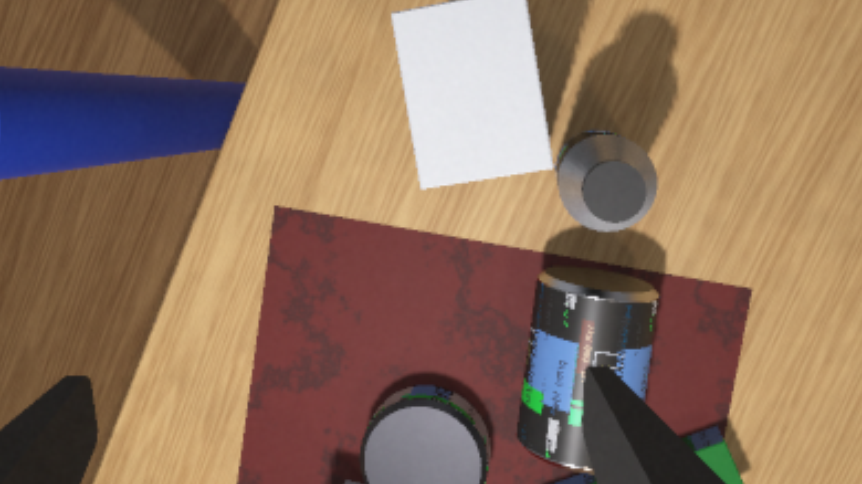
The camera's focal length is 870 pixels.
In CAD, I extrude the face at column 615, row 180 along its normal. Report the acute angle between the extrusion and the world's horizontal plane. 90°.
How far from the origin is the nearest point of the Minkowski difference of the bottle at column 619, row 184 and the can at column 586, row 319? 0.04 meters.
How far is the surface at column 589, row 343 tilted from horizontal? 5°.
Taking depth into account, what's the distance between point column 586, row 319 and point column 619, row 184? 0.11 meters.
